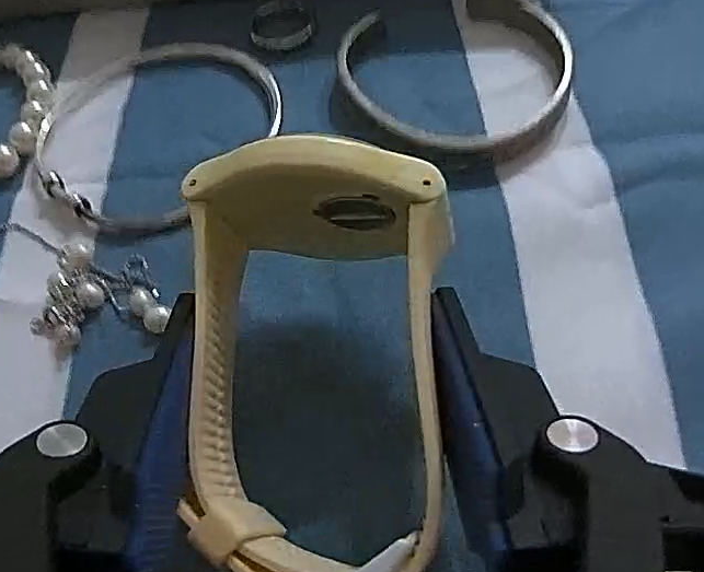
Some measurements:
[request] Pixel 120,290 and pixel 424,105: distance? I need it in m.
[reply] around 0.093 m
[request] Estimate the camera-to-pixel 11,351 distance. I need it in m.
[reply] around 0.148 m
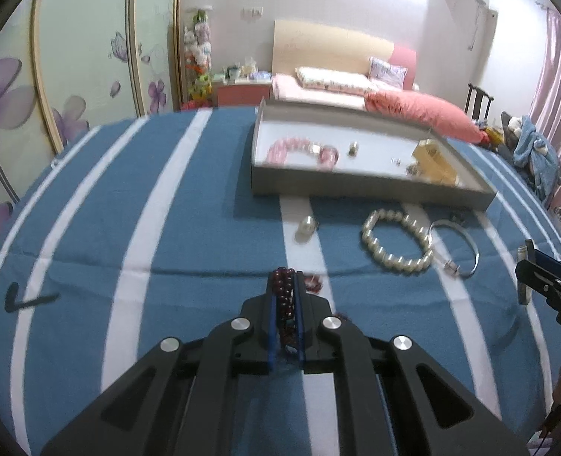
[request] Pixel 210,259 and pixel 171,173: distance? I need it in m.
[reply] around 0.131 m
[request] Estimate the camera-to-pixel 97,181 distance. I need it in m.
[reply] around 0.220 m
